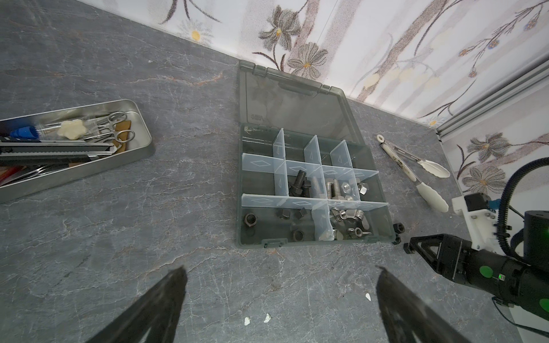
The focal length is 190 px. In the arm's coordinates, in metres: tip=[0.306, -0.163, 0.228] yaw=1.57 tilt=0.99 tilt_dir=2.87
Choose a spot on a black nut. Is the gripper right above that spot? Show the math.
Black nut: pixel (250, 219)
Spot straight below the gripper: (221, 277)
Gap right in the picture: about 0.036 m
Gap up in the picture: about 0.079 m
Picture right, in the arm's axes = (cos(yaw), sin(yaw)) = (cos(1.57), sin(1.57)) = (0.001, 1.000)
Picture up, in the arm's axes = (-sin(yaw), cos(yaw)) = (-1.000, 0.001)
Move = gap right * picture right + gap up * picture up = 0.036 * (0.001, 1.000) + 0.079 * (-1.000, 0.001) = (-0.079, 0.036) m
Target = tip + move = (0.306, -0.163) + (-0.079, 0.036) = (0.227, -0.127) m
Distance to move = sqrt((-0.079)^2 + 0.036^2) = 0.087 m
Lined up (within 0.02 m)? 0.087 >= 0.02, so no
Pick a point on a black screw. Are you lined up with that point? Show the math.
Black screw: pixel (296, 187)
Spot straight below the gripper: (221, 277)
Gap right in the picture: about 0.113 m
Gap up in the picture: about 0.135 m
Picture right, in the arm's axes = (cos(yaw), sin(yaw)) = (cos(1.57), sin(1.57)) = (0.001, 1.000)
Picture up, in the arm's axes = (-sin(yaw), cos(yaw)) = (-1.000, 0.001)
Move = gap right * picture right + gap up * picture up = 0.113 * (0.001, 1.000) + 0.135 * (-1.000, 0.001) = (-0.135, 0.113) m
Target = tip + move = (0.306, -0.163) + (-0.135, 0.113) = (0.171, -0.050) m
Distance to move = sqrt((-0.135)^2 + 0.113^2) = 0.176 m
Lined up (within 0.02 m)? 0.176 >= 0.02, so no
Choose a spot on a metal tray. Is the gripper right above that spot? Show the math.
Metal tray: pixel (139, 148)
Spot straight below the gripper: (221, 277)
Gap right in the picture: about -0.139 m
Gap up in the picture: about 0.158 m
Picture right, in the arm's axes = (cos(yaw), sin(yaw)) = (cos(1.57), sin(1.57)) = (0.001, 1.000)
Picture up, in the arm's axes = (-sin(yaw), cos(yaw)) = (-1.000, 0.001)
Move = gap right * picture right + gap up * picture up = -0.139 * (0.001, 1.000) + 0.158 * (-1.000, 0.001) = (-0.158, -0.139) m
Target = tip + move = (0.306, -0.163) + (-0.158, -0.139) = (0.148, -0.302) m
Distance to move = sqrt((-0.158)^2 + (-0.139)^2) = 0.210 m
Lined up (within 0.02 m)? 0.210 >= 0.02, so no
